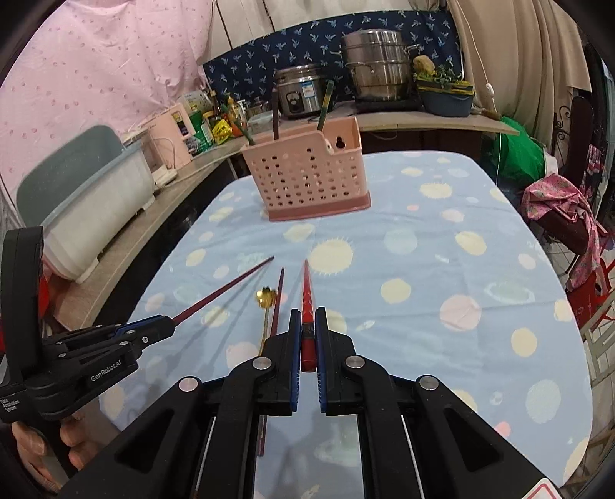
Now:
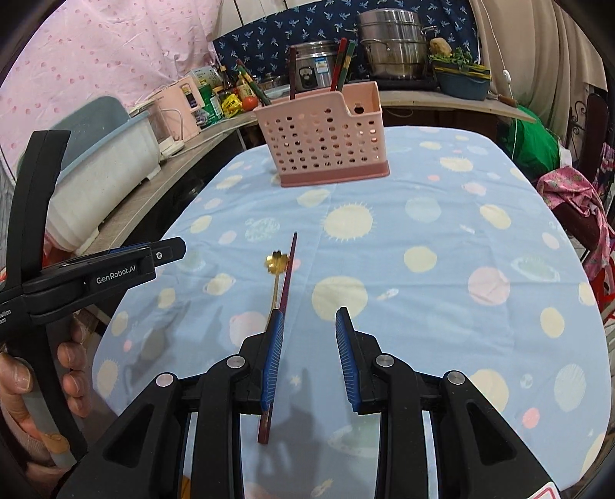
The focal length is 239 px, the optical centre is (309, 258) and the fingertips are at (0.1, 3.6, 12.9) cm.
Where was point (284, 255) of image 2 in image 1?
[272, 291]
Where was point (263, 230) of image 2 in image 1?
[253, 265]
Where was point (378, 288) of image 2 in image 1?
[356, 319]
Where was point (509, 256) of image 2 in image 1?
[483, 282]
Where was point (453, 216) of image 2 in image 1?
[429, 246]
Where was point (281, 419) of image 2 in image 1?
[273, 435]
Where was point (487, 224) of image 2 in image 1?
[462, 252]
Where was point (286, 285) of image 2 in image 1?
[275, 318]
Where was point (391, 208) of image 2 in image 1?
[371, 241]
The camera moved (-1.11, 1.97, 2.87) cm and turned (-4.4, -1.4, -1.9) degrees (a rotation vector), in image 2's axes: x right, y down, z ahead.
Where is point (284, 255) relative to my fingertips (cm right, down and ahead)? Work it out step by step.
Match in image 1: (272, 291)
Lens distortion: small
Corrected for the turn = (272, 291) rotated by (4.4, 1.4, 1.9) degrees = (277, 271)
Shift in y = 271 - 255 = 16 px
Pixels from centre = 271 - 258 = 13 px
Depth = (focal length * move down - pixels from centre * move ahead) / shift = (239 * 1.97 - 13 * 2.87) / 16 = (470.83 - 37.31) / 16 = 433.52 / 16 = 27.1 cm
Right of the camera = (x - centre x) * depth / focal length = (284 - 309) * 27.1 / 239 = -2.8 cm
Down from the camera = (y - centre y) * depth / focal length = (255 - 258) * 27.1 / 239 = -0.3 cm
Offset = (right, down, depth) - fingertips = (-2.8, -0.3, 27.1) - (0.1, 3.6, 12.9) = (-2.9, -3.9, 14.2) cm
If I closed now, would that point be between the fingertips? no
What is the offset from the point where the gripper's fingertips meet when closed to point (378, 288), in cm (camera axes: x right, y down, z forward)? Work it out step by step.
Match in image 1: (356, 319)
Lens distortion: small
Corrected for the turn = (356, 319) rotated by (4.4, 1.4, 1.9) degrees = (360, 302)
Shift in x = 360 - 378 = -18 px
Pixels from centre = 360 - 309 = 51 px
Depth = (focal length * move right - pixels from centre * move ahead) / shift = (239 * (-1.11) - 51 * 2.87) / (-18) = (-265.29 - 146.37) / (-18) = -411.66 / (-18) = 22.9 cm
Right of the camera: about 6.8 cm
Down from the camera: about 3.0 cm
Offset = (right, down, depth) - fingertips = (6.8, 3.0, 22.9) - (0.1, 3.6, 12.9) = (6.7, -0.6, 10.0) cm
If I closed now, would that point be between the fingertips? no
